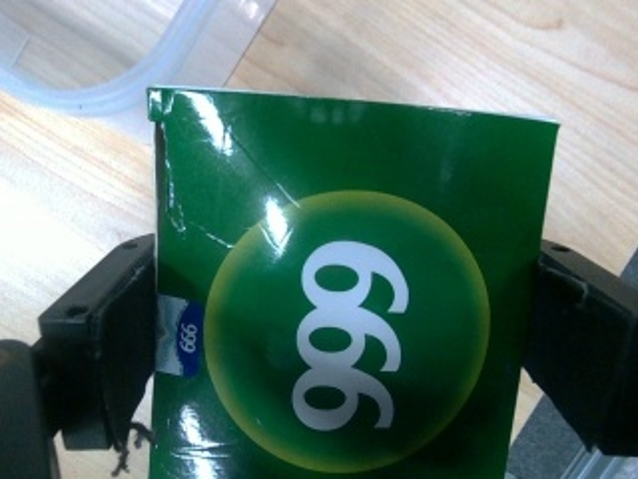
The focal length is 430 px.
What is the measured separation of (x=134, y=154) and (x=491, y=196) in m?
0.188

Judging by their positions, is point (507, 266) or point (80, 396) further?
point (507, 266)

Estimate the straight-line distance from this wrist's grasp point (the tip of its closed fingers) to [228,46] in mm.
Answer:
158

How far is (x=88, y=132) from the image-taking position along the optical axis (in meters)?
0.213

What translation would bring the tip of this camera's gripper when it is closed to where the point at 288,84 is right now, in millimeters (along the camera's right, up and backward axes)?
(-18, 87, -112)

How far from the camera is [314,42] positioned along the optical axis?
226 mm

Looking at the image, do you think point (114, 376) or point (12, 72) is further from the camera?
point (12, 72)

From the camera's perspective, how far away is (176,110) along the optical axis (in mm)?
76

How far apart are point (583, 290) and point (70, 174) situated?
22.3cm

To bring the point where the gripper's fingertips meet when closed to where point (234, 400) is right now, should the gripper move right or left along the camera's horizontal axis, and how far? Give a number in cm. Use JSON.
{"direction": "left", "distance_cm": 1.8}

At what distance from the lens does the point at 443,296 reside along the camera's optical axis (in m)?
0.083

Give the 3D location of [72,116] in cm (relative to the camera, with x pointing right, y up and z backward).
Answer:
(-12.5, 6.2, -21.1)

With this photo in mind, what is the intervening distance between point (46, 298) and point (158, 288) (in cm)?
17.3

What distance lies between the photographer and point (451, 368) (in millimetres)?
86

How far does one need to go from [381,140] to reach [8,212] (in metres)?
0.213

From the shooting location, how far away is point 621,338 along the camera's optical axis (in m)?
0.069

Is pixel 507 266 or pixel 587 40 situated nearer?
pixel 507 266

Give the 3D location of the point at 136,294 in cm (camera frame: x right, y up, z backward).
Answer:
(-3.3, -1.0, -7.6)

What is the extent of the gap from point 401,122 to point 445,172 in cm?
1.2

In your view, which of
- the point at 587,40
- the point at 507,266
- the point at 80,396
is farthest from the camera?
the point at 587,40

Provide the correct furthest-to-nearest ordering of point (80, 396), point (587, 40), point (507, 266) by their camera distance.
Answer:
1. point (587, 40)
2. point (507, 266)
3. point (80, 396)

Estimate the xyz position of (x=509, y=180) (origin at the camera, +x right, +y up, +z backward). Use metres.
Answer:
(0.035, 0.011, -0.082)

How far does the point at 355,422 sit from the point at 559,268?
1.90 inches

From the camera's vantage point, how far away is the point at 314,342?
83 millimetres

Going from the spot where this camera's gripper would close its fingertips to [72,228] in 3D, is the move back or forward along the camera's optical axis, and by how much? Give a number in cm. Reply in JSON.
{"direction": "forward", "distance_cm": 10.1}

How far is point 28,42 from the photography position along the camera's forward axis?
0.676ft

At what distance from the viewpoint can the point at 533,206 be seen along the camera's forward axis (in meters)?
0.084
